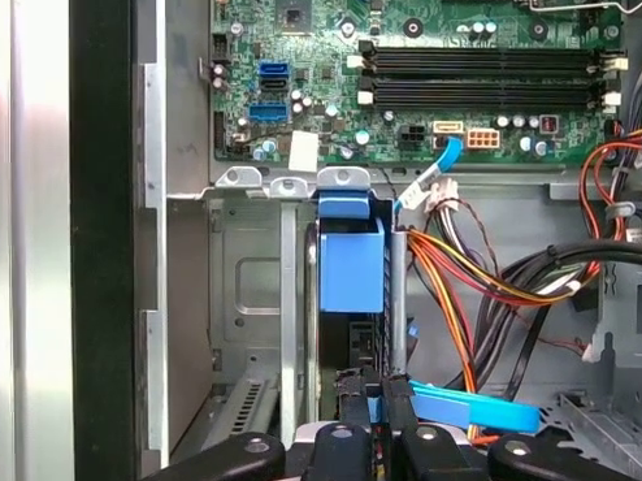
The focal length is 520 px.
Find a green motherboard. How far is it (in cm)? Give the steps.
Location: (364, 18)
Opposite edges: (213, 28), (619, 28)
Size in pixels = 619 - 213 = 406 px
Physical size: about 24.5 cm
Distance from the camera = focal length * physical size / size in pixels = 520 * 24.5 / 406 = 31.4 cm
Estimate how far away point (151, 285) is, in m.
0.162
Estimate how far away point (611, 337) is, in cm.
27.5
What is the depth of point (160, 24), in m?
0.159
